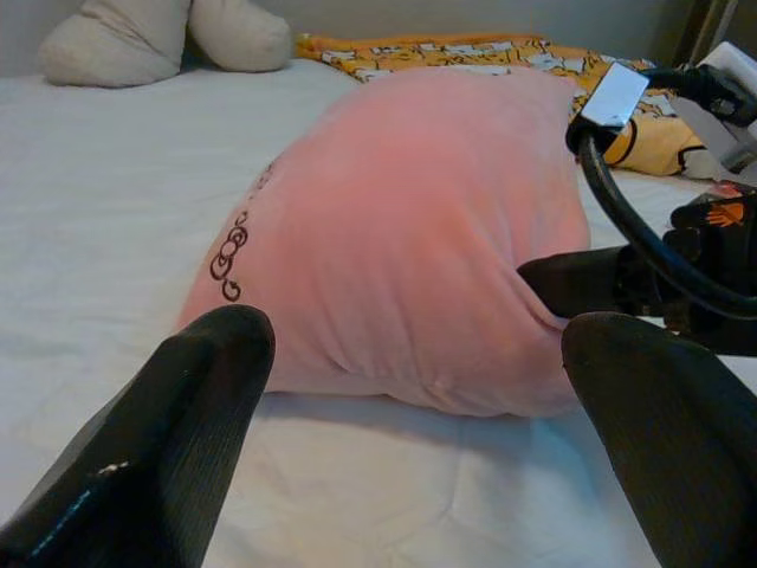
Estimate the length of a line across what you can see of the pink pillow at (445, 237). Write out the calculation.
True size ≈ 20.2 cm
Edge pixels: (228, 221), (583, 248)
Size in the image = √((583 − 228)² + (248 − 221)²) = 356 px
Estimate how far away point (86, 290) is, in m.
0.370
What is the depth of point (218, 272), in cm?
27.1
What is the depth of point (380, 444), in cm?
26.5
